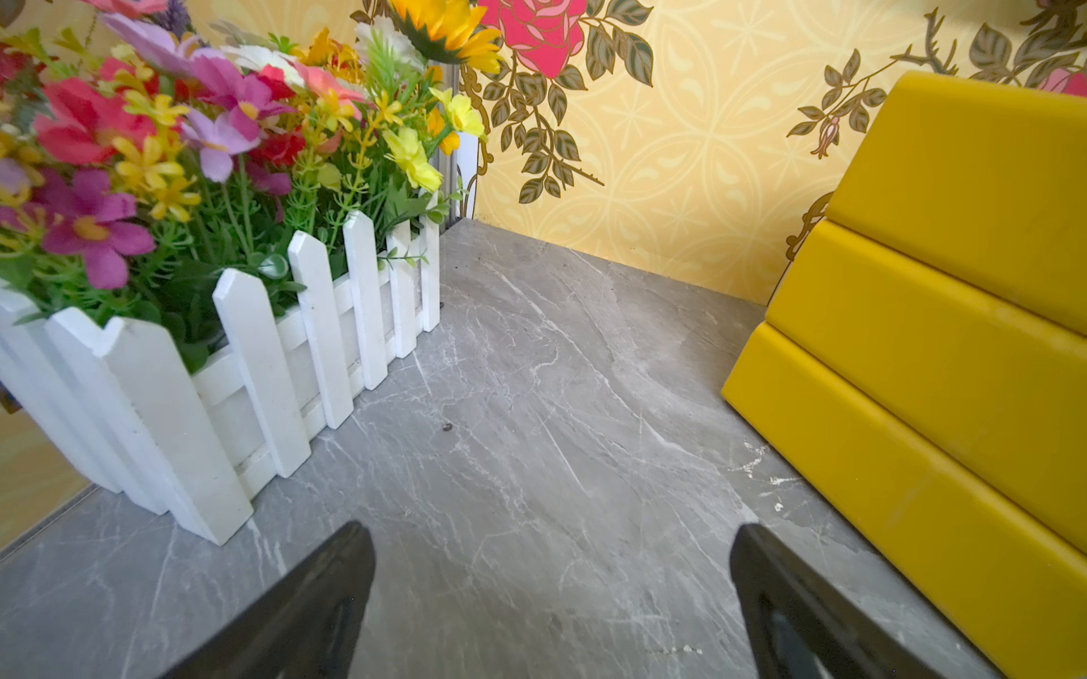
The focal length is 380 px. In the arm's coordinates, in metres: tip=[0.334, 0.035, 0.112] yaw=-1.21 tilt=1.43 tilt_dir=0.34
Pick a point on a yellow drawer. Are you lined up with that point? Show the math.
Yellow drawer: pixel (987, 562)
Spot straight below the gripper: below the picture
Gap right in the picture ≈ 0.234 m
Gap up in the picture ≈ 0.043 m
Picture right, in the arm's axes = (cos(yaw), sin(yaw)) = (cos(-1.21), sin(-1.21)) = (0.353, -0.936)
Picture up, in the arm's axes = (-sin(yaw), cos(yaw)) = (0.936, 0.353)
Move = gap right · picture right + gap up · picture up = 0.234 · (0.353, -0.936) + 0.043 · (0.936, 0.353) = (0.123, -0.204) m
New position = tip + move = (0.334, 0.035) + (0.123, -0.204) = (0.457, -0.169) m
Length of the move = √(0.123² + (-0.204)²) = 0.238 m
Lined up (within 0.02 m)? 0.238 ≥ 0.02, so no
